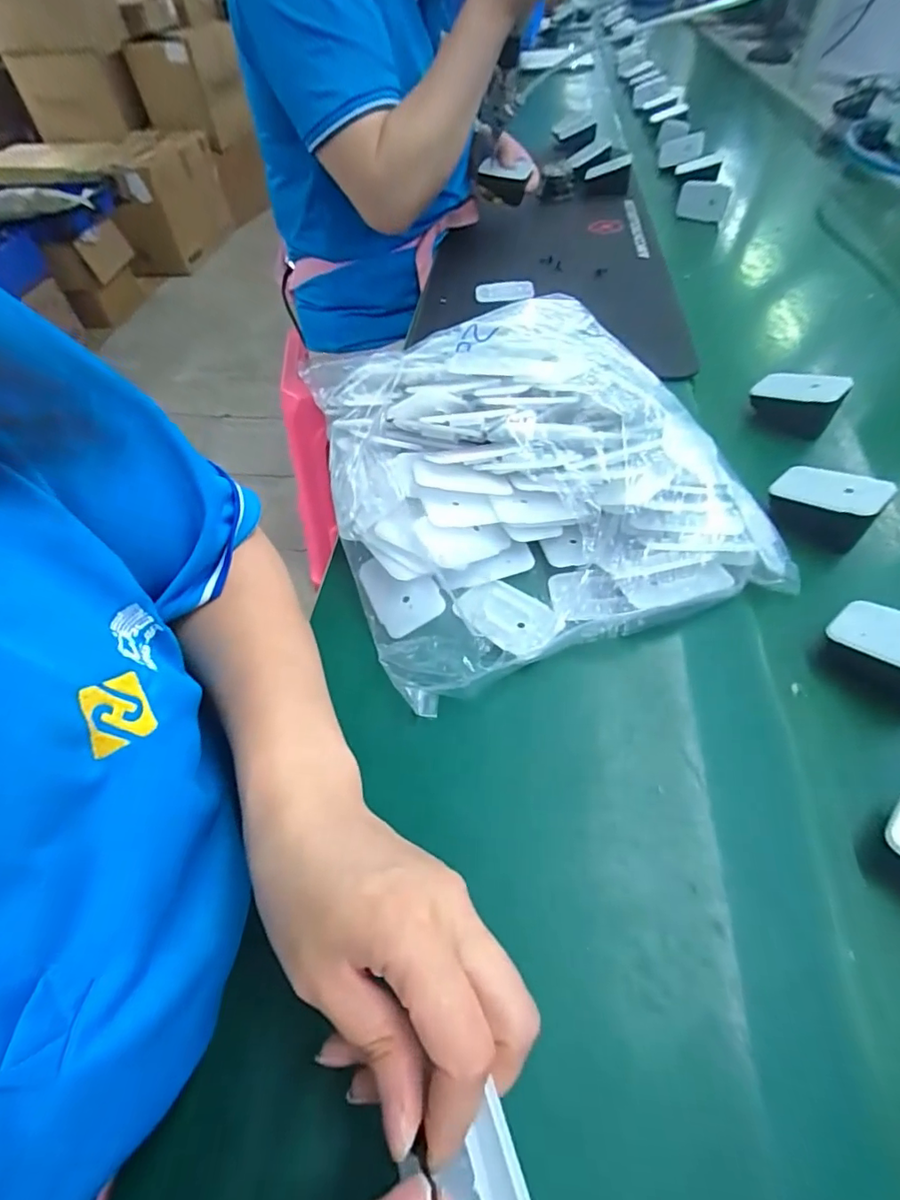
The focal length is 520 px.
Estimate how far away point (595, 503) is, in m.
0.349
